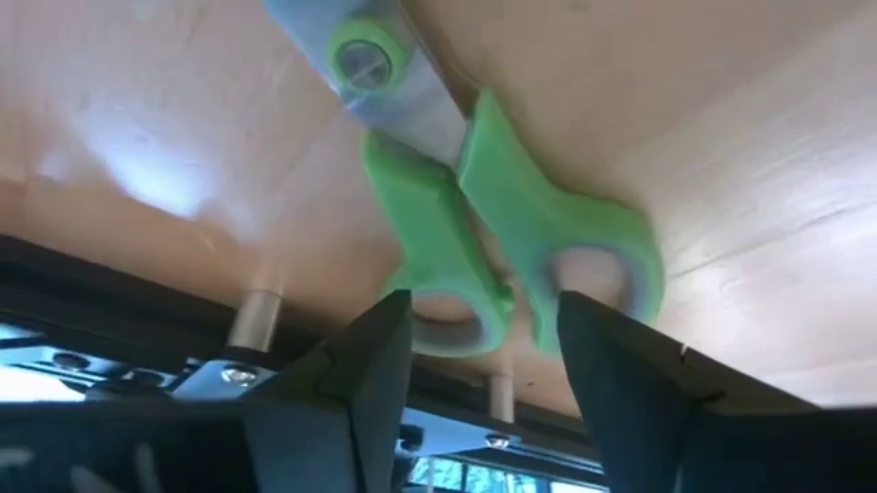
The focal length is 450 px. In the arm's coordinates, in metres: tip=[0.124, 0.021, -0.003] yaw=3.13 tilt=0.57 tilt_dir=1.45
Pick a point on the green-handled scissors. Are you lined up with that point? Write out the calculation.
Green-handled scissors: pixel (446, 158)
Where the gripper would land: (481, 288)
Offset right in the image ≈ -0.009 m
Offset up in the image ≈ 0.039 m
Image right, in the arm's axes = (cos(yaw), sin(yaw)) = (cos(3.13), sin(3.13)) = (-1.000, 0.012)
Image up, in the arm's axes = (-sin(yaw), cos(yaw)) = (-0.012, -1.000)
Move = offset right × image right + offset up × image up = -0.009 × (-1.000, 0.012) + 0.039 × (-0.012, -1.000) = (0.009, -0.039) m
Goal = tip + move = (0.124, 0.021) + (0.009, -0.039) = (0.133, -0.018) m
Length of the move = √(0.009² + (-0.039)²) = 0.040 m
Lined up (within 0.02 m)? 0.040 ≥ 0.02, so no
